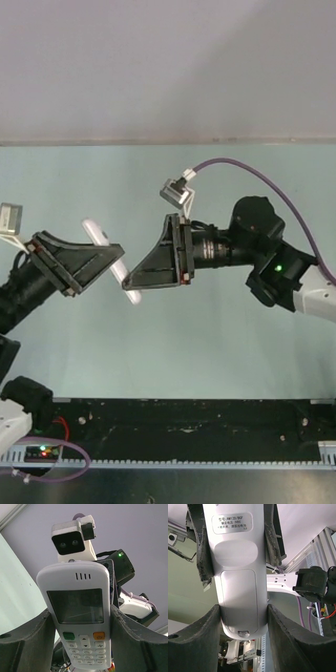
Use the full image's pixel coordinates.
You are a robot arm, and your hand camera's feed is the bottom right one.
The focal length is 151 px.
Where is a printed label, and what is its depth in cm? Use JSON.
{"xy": [232, 523], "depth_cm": 10.7}
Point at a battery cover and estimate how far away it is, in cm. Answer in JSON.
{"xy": [239, 599], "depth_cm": 12.6}
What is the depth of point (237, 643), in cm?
100.2
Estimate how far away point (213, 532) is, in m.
0.109
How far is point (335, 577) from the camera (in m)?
0.476
